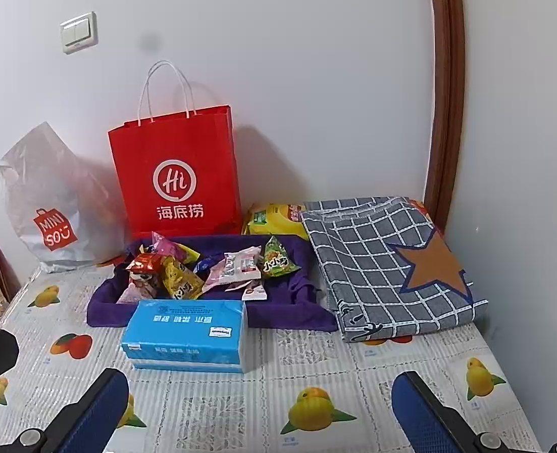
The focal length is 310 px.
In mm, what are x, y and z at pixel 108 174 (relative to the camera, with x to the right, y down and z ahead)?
(-395, -137, 652)

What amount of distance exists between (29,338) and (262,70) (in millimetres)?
681

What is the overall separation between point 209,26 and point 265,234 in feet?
1.49

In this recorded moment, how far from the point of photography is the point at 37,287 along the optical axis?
517 mm

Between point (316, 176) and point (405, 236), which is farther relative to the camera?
point (316, 176)

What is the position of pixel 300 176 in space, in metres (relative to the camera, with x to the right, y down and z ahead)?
(0.049, -0.114, 0.702)

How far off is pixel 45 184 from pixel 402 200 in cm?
70.6

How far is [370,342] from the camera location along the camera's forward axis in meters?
0.40

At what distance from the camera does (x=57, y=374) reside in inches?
13.12

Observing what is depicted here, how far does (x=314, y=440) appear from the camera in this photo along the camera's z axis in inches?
10.82

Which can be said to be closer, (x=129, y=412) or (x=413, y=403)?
(x=413, y=403)

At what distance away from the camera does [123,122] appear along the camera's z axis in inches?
23.83

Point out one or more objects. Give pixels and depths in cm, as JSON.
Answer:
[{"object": "yellow snack bag", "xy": [273, 219], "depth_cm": 63.7}, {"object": "folded checked cloth", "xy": [390, 262], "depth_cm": 53.4}, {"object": "grey plastic bag", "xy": [56, 201], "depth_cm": 48.5}, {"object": "red paper bag", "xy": [176, 177], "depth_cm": 55.4}, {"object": "blue tissue pack", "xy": [189, 335], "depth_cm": 34.3}, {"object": "purple cloth", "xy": [294, 313], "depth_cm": 42.1}]

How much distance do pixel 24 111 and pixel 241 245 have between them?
650mm

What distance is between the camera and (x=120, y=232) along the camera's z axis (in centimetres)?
60.9

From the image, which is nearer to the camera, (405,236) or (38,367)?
(38,367)

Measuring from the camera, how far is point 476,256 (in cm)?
58.0

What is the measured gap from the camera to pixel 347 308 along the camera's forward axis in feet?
1.34
